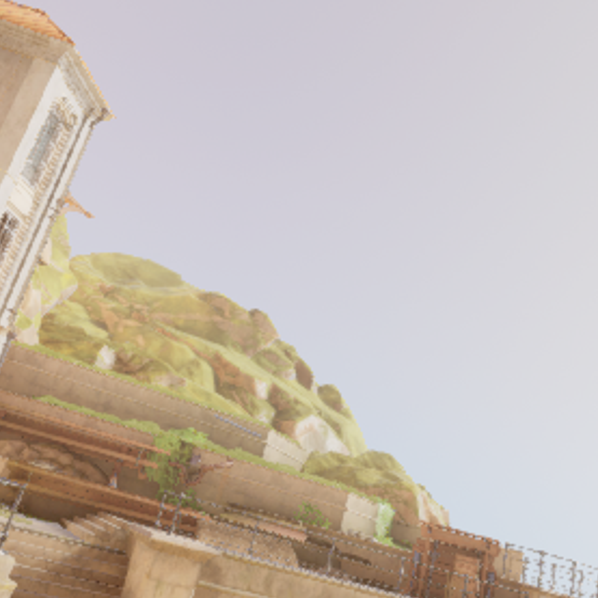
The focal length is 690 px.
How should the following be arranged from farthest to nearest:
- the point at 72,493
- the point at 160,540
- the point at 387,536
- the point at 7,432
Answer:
1. the point at 387,536
2. the point at 7,432
3. the point at 72,493
4. the point at 160,540

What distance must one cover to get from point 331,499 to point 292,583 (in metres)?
8.08

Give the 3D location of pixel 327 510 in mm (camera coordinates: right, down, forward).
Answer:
(923, 7122, 24359)

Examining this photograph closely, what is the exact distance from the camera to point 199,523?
2042 centimetres

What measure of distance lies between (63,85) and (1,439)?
1123cm

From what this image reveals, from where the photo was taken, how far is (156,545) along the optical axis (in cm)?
1437

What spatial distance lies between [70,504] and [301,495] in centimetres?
788

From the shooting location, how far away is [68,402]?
2381 centimetres

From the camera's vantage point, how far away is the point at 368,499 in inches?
1021

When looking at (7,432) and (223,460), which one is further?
(223,460)

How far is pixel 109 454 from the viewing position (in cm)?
2244

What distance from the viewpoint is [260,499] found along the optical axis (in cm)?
2385

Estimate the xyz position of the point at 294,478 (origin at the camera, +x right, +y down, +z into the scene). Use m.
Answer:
(-0.18, 6.04, 24.32)

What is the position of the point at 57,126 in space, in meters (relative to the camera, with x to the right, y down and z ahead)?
(-8.05, -5.79, 22.35)

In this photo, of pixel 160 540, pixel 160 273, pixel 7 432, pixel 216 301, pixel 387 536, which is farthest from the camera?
pixel 160 273

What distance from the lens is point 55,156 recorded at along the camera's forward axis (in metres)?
22.1

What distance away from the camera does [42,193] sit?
21.9 m

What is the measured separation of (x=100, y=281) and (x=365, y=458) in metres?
16.6

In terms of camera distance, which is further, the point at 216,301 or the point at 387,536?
the point at 216,301

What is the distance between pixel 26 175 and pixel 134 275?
20.6 metres

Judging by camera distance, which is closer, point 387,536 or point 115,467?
point 115,467

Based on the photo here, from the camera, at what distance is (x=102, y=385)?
24384 mm

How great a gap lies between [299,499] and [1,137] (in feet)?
49.6
